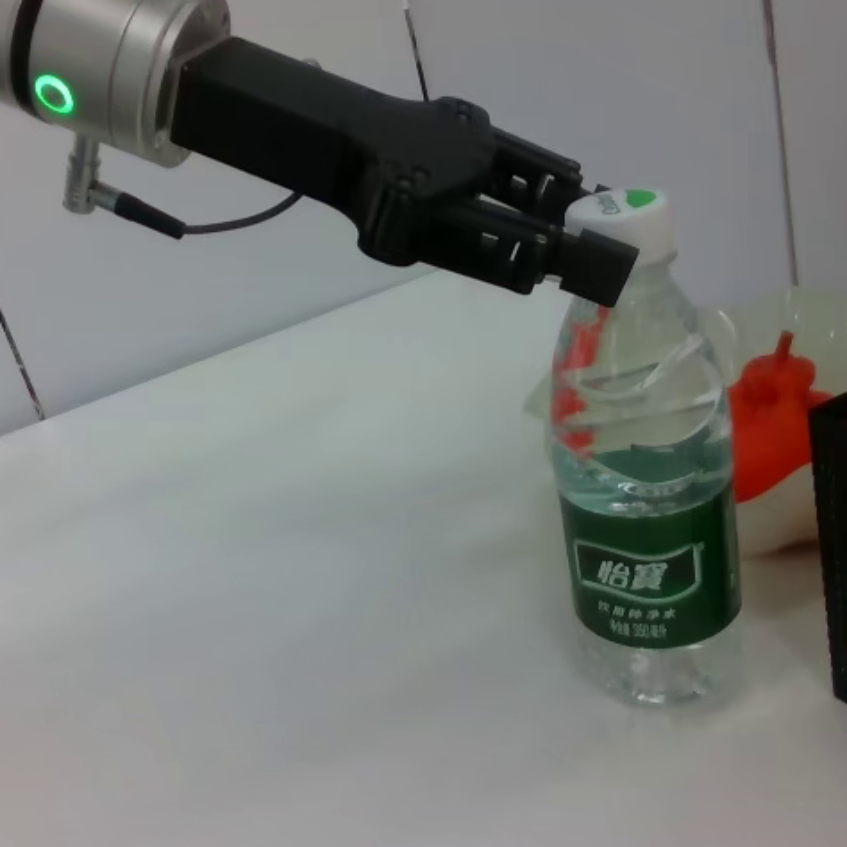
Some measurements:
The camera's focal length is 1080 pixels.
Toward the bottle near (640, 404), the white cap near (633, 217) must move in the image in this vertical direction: down.
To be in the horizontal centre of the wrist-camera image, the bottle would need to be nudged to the left.
